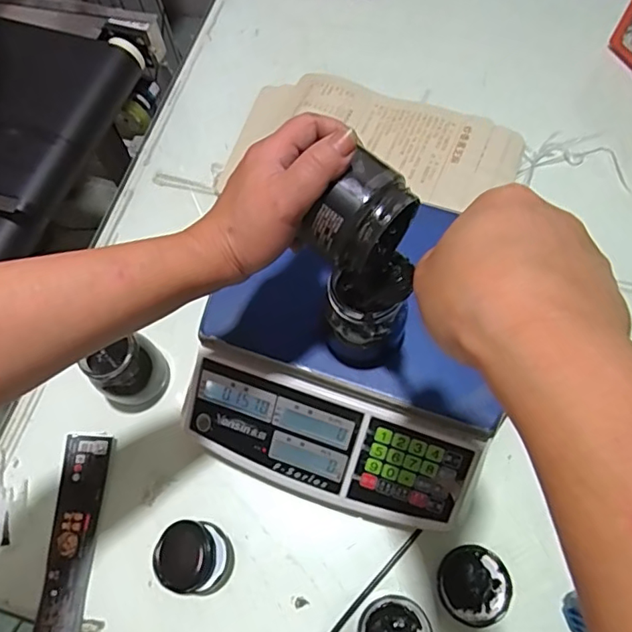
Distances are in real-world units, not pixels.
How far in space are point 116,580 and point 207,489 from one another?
11.3cm

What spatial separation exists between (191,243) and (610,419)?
0.24 m

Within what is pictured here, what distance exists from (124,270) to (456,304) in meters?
0.18

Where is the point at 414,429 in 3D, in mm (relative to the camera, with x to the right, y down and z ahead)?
(82, 94, 448)

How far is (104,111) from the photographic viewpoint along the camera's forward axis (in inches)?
24.58

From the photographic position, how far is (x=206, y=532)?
0.49m

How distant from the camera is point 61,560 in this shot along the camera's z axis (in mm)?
505

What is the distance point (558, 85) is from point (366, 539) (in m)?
0.64

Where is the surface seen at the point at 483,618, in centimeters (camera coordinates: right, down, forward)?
(14.7, 26.6, 47.3)

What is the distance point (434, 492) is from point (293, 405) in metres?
0.14

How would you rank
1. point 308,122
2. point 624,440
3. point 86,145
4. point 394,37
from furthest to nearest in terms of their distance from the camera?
point 394,37 > point 86,145 > point 308,122 > point 624,440

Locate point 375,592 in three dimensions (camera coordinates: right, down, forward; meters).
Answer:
(0.054, 0.250, 0.488)

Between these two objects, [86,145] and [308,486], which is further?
[86,145]

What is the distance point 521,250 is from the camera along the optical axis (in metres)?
0.18

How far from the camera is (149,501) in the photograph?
52.7cm

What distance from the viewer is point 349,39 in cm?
76.1

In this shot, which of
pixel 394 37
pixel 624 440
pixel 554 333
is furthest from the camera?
pixel 394 37

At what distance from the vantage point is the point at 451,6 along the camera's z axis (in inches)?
30.27

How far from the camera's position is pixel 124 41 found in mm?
642

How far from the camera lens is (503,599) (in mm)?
476

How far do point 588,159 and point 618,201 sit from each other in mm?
65

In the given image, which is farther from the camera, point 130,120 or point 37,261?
point 130,120

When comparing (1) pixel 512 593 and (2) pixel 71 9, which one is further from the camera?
(2) pixel 71 9
